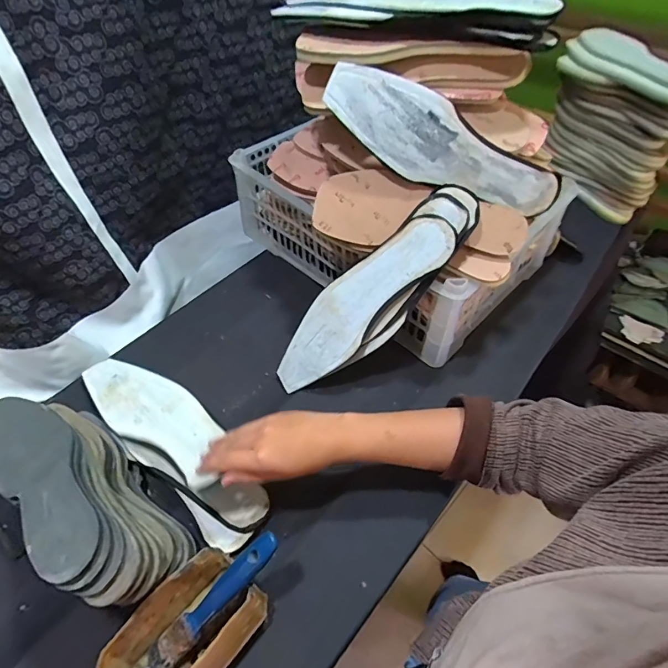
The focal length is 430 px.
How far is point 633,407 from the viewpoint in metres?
1.194

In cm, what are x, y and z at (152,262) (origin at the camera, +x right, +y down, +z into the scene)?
(-34.9, -13.7, 81.6)

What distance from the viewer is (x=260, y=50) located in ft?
2.553

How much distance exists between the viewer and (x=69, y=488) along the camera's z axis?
1.200ft

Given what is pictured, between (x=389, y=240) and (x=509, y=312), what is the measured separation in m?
0.255

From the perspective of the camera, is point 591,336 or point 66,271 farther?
point 591,336

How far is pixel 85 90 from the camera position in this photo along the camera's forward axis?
595 millimetres

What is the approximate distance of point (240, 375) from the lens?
1.981 ft

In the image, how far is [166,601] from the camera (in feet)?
1.272

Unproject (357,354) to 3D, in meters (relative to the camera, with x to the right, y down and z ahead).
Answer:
(0.029, 0.026, 0.533)

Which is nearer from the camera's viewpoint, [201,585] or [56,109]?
[201,585]

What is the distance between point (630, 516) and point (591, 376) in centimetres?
103.7

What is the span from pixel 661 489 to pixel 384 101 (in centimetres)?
41.6

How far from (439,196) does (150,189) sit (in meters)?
0.528

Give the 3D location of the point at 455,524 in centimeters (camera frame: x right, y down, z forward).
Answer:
(35.6, 55.9, 124.8)

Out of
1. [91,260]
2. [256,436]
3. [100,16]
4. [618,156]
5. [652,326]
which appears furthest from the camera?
[652,326]

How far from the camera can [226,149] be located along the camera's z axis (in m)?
0.834

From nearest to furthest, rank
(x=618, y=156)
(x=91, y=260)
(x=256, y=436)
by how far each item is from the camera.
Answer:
(x=256, y=436) < (x=91, y=260) < (x=618, y=156)

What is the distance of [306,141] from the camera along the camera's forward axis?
0.628m

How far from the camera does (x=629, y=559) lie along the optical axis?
9.40 inches

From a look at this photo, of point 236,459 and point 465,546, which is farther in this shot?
point 465,546

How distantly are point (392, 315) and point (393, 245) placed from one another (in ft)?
0.267

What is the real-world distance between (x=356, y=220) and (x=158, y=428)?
1.112 feet
